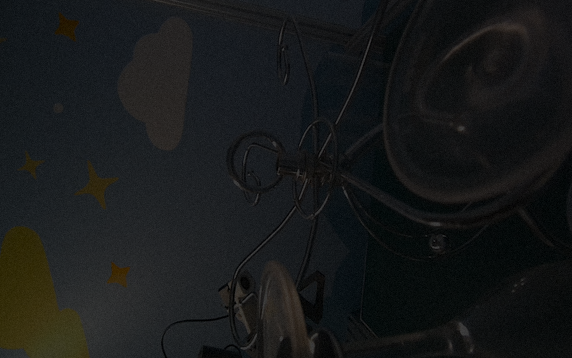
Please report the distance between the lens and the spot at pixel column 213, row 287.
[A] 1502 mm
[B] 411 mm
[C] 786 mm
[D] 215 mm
C
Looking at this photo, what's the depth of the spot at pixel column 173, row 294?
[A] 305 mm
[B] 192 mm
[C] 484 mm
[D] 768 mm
D
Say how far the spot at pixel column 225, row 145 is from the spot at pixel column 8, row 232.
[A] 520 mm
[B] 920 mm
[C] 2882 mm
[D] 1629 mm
A
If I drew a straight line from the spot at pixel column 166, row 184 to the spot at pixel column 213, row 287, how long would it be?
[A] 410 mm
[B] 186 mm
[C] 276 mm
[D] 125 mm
C
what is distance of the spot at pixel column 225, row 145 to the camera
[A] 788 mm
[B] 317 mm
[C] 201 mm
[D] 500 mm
A
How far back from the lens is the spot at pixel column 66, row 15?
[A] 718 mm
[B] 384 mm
A
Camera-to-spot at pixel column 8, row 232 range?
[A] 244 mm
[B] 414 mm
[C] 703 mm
C
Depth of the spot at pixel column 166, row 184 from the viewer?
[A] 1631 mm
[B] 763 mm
B
